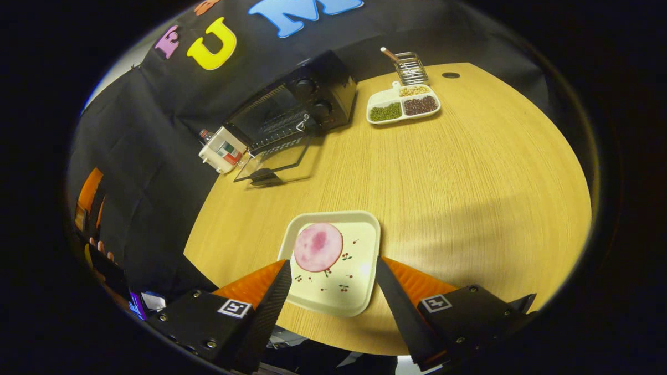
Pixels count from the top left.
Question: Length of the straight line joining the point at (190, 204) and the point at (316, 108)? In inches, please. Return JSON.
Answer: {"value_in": 41.5}

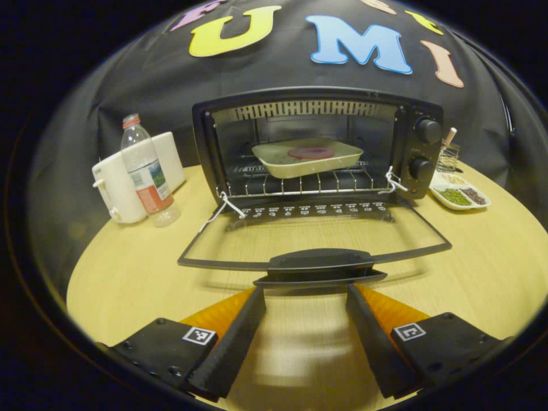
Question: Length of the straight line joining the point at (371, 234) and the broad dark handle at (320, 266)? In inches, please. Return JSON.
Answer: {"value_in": 4.9}

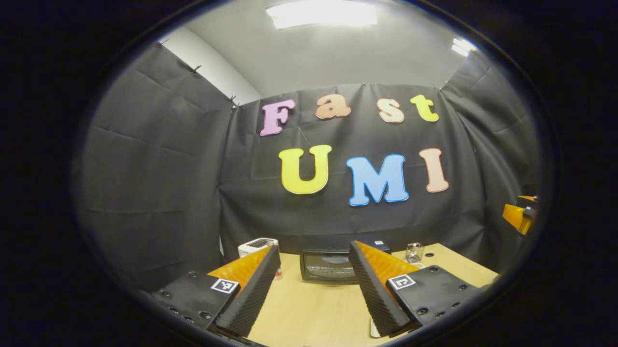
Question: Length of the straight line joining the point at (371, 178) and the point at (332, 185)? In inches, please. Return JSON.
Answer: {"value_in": 9.6}

